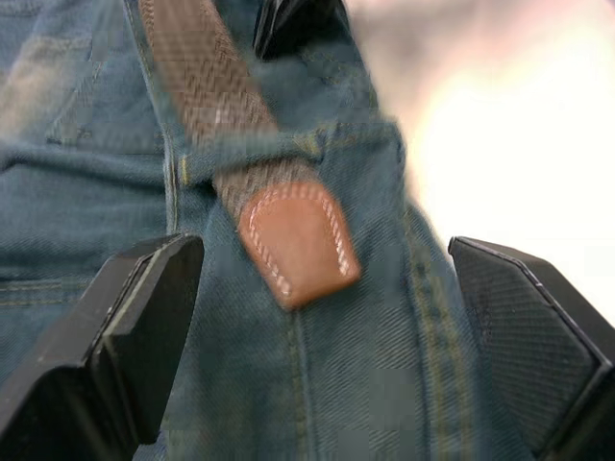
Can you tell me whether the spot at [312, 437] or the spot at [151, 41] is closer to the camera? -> the spot at [312, 437]
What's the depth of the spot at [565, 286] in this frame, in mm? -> around 69 millimeters
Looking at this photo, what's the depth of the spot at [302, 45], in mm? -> around 175 millimeters
